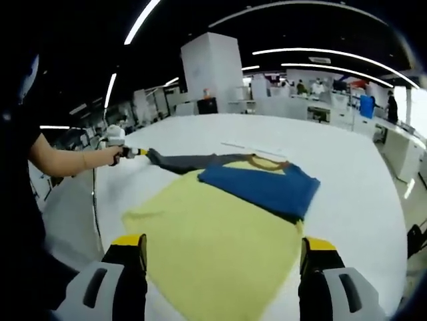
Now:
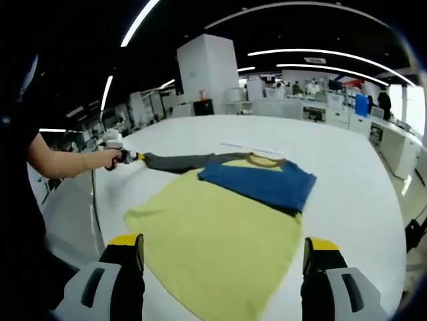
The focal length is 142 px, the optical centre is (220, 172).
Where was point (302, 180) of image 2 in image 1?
[305, 185]
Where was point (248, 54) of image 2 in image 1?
[253, 53]
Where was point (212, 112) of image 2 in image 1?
[216, 111]
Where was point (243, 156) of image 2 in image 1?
[245, 157]
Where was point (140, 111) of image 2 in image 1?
[144, 109]
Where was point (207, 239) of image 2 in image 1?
[205, 244]
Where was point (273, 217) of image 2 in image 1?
[274, 224]
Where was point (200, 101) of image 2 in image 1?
[204, 99]
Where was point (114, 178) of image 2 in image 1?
[115, 177]
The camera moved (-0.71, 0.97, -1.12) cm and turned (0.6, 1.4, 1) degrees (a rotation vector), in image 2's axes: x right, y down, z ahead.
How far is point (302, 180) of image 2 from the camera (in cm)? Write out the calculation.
Same point in image 1: (305, 185)
Lens distortion: too large to triangulate
Depth: about 31.0 cm
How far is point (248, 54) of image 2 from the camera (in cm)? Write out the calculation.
Same point in image 1: (253, 53)
Lens distortion: too large to triangulate
Depth: about 400.4 cm
